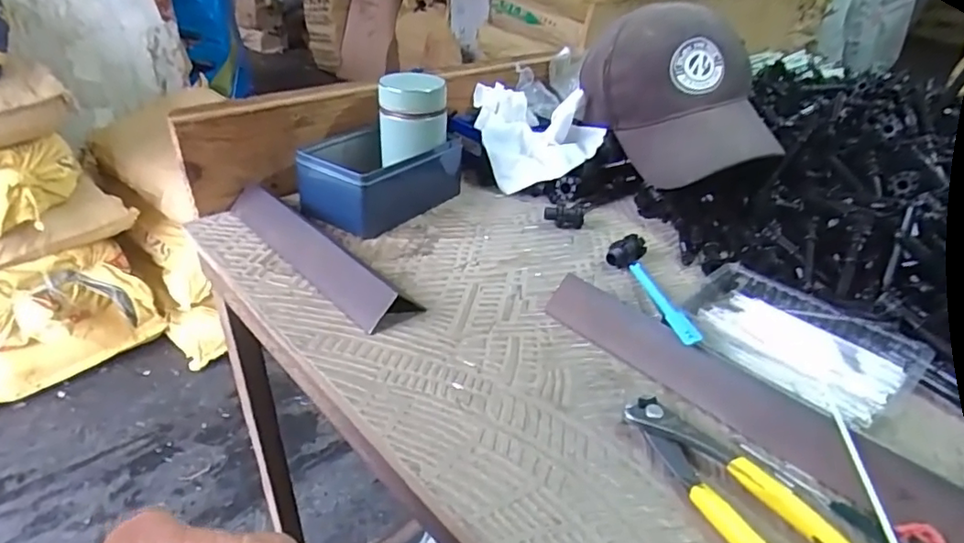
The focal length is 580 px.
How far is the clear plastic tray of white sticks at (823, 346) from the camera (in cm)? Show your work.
Edges: (685, 300), (905, 393)
Physical span ≈ 16.7 cm
Span in the image = √((905 - 685)² + (393 - 300)²) = 239 px
Distance = focal length · physical span / span in the image = 580 · 16.7 / 239 = 40.5 cm
